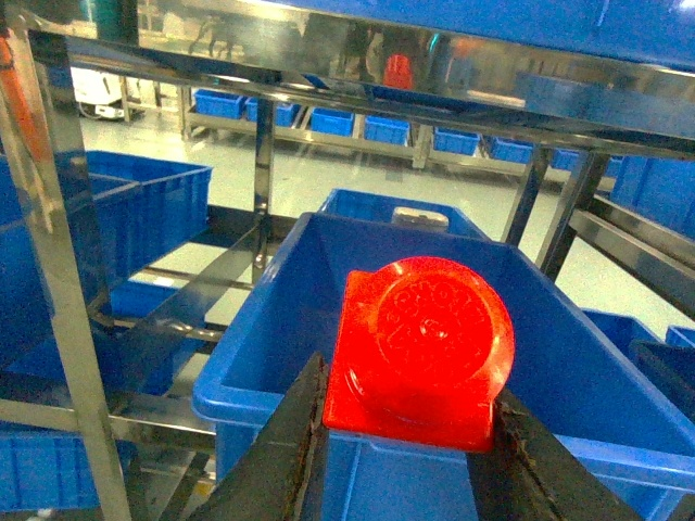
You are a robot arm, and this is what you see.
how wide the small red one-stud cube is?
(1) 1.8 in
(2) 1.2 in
2
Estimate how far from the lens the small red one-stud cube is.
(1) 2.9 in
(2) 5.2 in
1
